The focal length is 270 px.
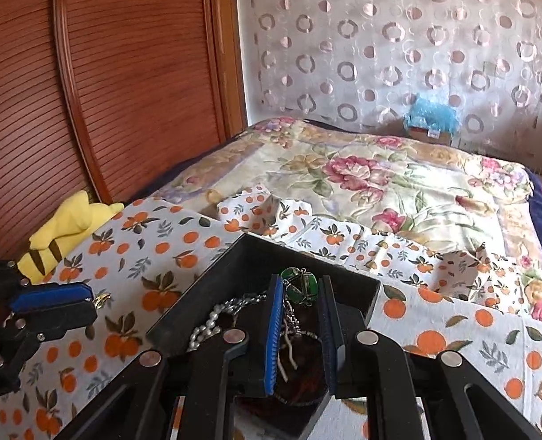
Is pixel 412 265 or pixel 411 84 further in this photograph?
pixel 411 84

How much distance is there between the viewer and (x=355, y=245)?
2.162 ft

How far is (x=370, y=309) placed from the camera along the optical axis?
0.567ft

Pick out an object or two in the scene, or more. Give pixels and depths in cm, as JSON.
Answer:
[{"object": "green pendant", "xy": [300, 289], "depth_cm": 12.5}]

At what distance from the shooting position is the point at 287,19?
1.62 meters

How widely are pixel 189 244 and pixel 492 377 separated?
0.35 metres

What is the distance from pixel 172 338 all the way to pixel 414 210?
778mm

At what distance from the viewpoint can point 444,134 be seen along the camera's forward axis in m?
1.42

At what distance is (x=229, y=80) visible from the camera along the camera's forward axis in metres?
1.93

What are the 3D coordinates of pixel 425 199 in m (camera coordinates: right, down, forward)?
(0.508, -0.067, 0.803)

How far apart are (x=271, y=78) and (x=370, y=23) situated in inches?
35.16

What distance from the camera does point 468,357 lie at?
0.17m

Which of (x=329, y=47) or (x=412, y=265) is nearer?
(x=412, y=265)

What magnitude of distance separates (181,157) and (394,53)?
1.49 m

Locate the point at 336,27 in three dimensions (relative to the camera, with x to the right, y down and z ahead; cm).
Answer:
(41.7, -133.2, 150.3)

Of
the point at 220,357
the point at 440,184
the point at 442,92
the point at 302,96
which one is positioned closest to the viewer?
the point at 220,357

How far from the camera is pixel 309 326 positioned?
20.7 cm

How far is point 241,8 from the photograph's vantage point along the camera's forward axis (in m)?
1.70
